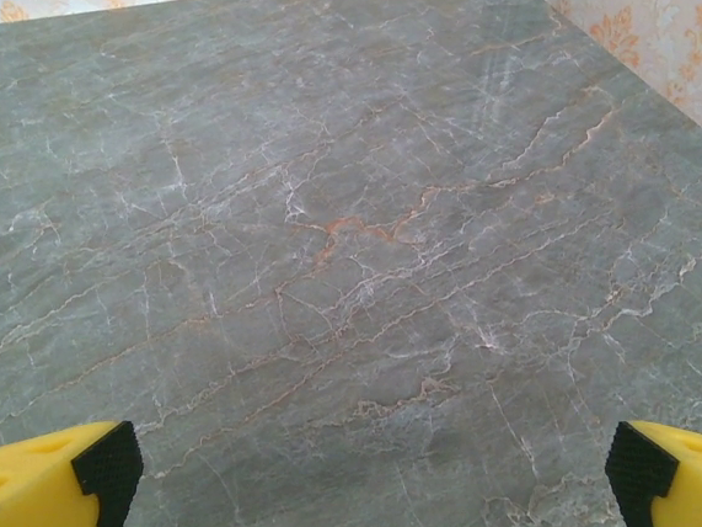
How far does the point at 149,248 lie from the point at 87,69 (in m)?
0.169

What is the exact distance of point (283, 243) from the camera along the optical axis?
0.208 metres

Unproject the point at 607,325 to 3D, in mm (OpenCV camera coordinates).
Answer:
(97, 23, 177)

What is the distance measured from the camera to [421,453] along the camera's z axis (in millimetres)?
151

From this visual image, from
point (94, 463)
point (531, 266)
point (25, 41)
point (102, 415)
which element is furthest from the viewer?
point (25, 41)

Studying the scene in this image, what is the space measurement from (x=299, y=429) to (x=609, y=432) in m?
0.101

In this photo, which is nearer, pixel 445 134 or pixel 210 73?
pixel 445 134

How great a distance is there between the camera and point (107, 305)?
0.627ft

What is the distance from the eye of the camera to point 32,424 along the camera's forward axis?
0.532 ft

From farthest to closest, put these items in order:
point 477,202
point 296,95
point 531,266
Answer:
1. point 296,95
2. point 477,202
3. point 531,266

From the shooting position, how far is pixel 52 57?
1.036ft

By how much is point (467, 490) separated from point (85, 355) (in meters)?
0.141

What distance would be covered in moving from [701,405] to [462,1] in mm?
317

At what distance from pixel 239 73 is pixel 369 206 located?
141 mm

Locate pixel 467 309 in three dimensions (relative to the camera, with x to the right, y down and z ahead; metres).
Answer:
(0.045, 0.018, 0.184)

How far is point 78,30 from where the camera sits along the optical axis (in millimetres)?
339

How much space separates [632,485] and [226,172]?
0.208 m

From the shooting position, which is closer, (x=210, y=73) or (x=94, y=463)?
(x=94, y=463)

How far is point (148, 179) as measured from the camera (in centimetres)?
23.7

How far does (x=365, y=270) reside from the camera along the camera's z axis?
19.8 cm

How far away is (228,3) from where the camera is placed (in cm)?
36.2

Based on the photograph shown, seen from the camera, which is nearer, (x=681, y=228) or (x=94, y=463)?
(x=94, y=463)

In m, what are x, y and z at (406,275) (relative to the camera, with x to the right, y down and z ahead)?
(0.023, 0.005, 0.195)
